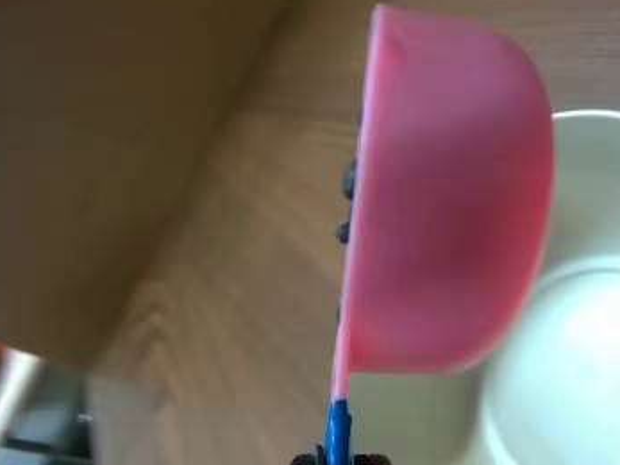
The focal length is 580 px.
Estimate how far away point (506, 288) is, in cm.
9.4
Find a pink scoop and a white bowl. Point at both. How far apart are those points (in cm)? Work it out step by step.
Pink scoop: pixel (454, 138), depth ≈ 9.1 cm
White bowl: pixel (558, 448), depth ≈ 23.2 cm
Gap in the image plane ≈ 11.5 cm
Depth gap = 23.2 - 9.1 = 14.1 cm
Total distance = sqrt(gap in the image plane^2 + depth gap^2) = sqrt(11.5^2 + 14.1^2) = 18.2 cm
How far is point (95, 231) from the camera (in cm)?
88.4
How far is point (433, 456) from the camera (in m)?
0.250
